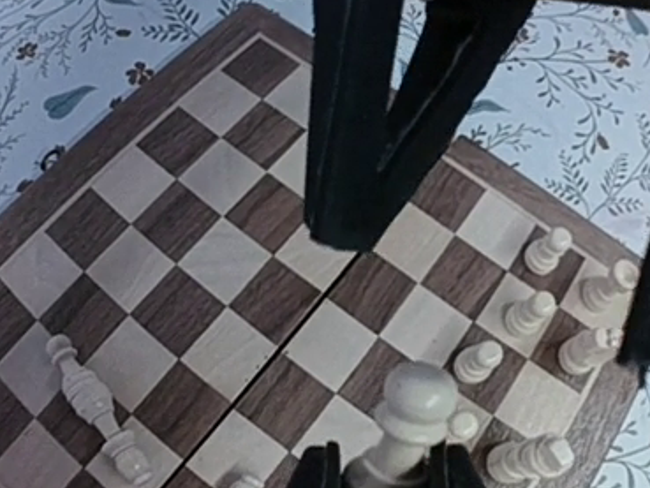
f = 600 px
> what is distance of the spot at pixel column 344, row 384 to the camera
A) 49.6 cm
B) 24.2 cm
B)
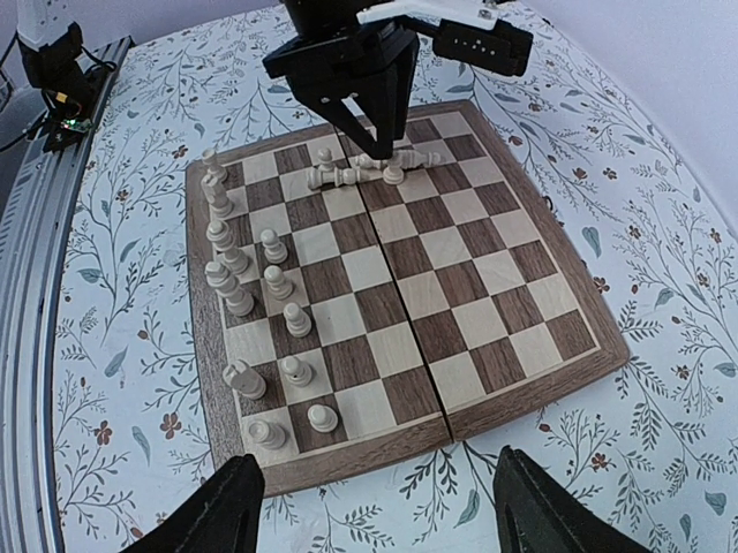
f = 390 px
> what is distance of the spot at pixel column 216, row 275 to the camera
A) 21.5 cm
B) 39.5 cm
A)
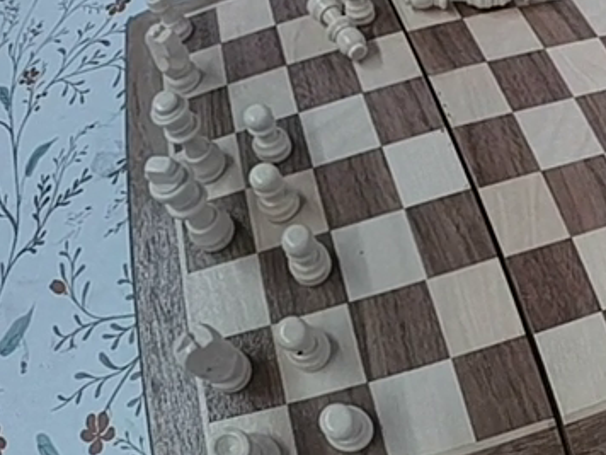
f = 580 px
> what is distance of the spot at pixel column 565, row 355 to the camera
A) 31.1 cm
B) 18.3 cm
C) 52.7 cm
B)
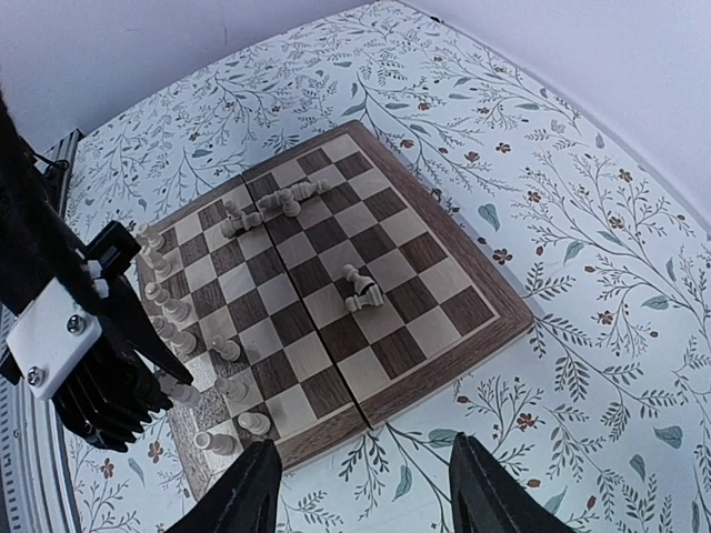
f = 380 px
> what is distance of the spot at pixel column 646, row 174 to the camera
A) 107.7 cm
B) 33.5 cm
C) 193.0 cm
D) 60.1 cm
B)
